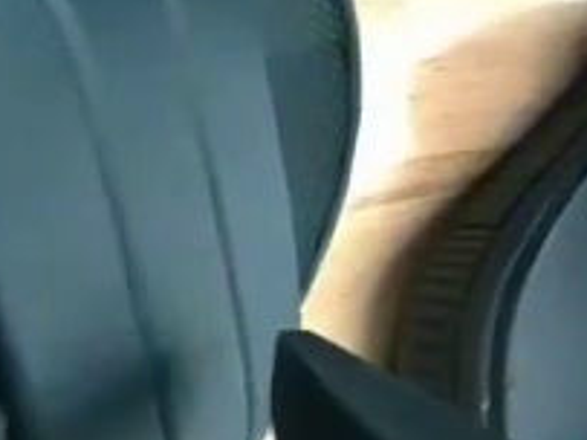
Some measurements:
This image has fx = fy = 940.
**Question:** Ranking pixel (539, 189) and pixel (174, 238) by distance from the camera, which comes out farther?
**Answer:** Pixel (539, 189).

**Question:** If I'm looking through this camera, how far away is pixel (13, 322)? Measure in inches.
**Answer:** Roughly 3.3 in.

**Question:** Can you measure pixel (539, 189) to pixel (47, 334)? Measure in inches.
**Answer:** Roughly 7.3 in.

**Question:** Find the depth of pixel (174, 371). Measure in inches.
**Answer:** Roughly 4.2 in.

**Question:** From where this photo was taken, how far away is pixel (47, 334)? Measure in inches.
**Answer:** Roughly 3.5 in.

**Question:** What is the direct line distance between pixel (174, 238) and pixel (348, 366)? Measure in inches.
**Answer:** Roughly 0.9 in.

